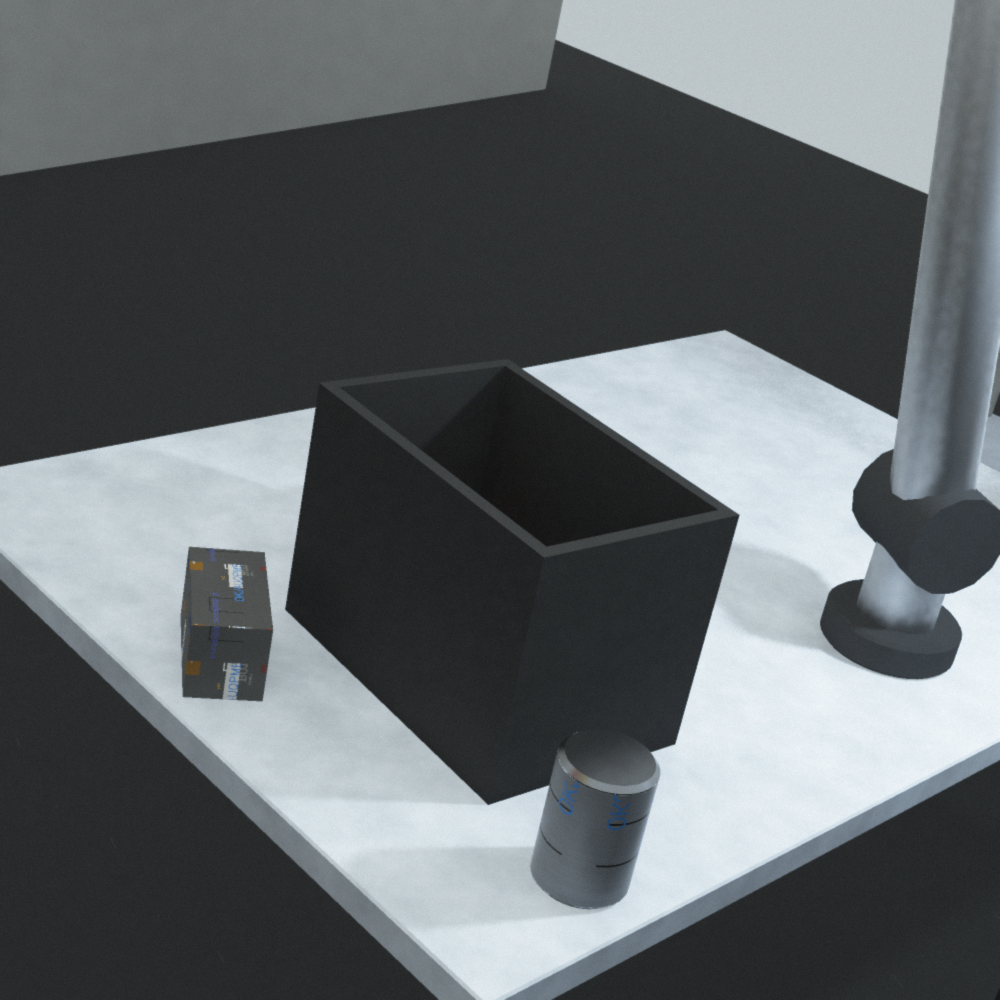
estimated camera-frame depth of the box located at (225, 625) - 1.4 m
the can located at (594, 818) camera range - 1.2 m
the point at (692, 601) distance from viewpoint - 1.4 m
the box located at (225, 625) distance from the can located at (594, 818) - 0.3 m
